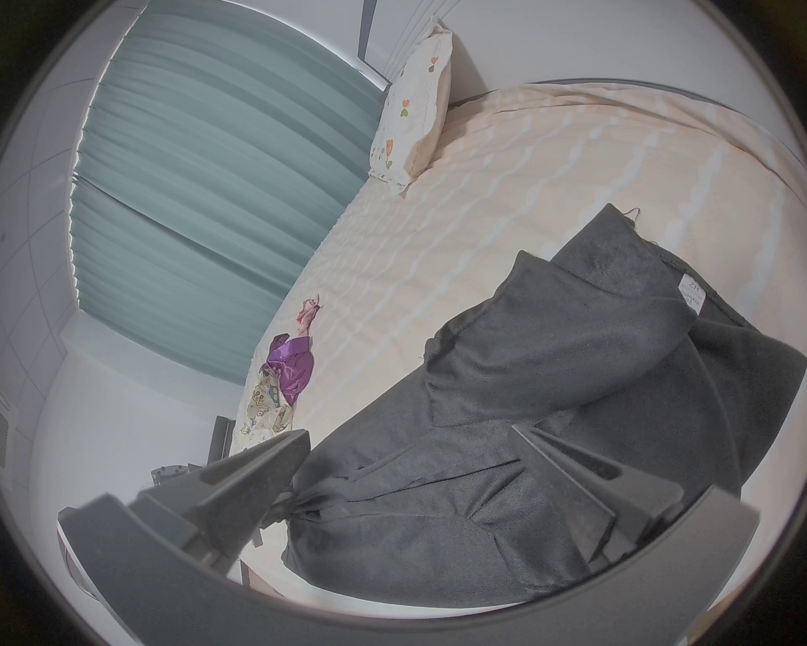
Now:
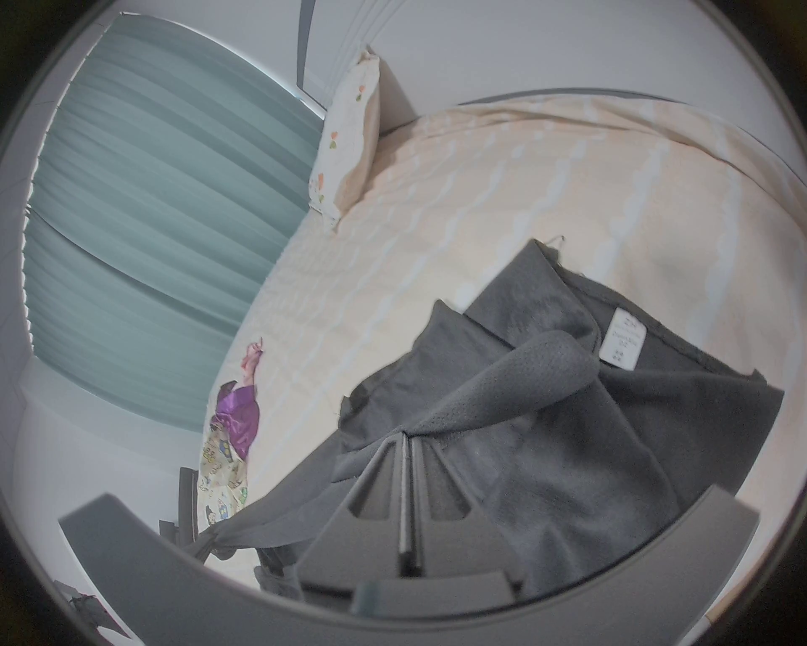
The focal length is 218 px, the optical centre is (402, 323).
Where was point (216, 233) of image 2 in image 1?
[273, 197]
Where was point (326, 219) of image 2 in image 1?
[393, 185]
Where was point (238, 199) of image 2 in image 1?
[296, 165]
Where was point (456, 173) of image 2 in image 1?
[534, 147]
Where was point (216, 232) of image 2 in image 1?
[273, 196]
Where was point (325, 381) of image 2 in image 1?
[394, 329]
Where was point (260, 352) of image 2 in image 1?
[317, 307]
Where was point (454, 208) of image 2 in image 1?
[534, 178]
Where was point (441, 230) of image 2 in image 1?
[522, 197]
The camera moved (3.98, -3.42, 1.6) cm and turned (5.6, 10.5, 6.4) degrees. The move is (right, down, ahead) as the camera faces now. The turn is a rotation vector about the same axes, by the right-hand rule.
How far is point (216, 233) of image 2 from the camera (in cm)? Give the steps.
Same point in image 1: (273, 197)
Lens distortion: too large to triangulate
Depth by eye ≈ 107.0 cm
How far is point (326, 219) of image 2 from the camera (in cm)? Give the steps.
Same point in image 1: (393, 185)
Lens distortion: too large to triangulate
Depth by eye ≈ 52.6 cm
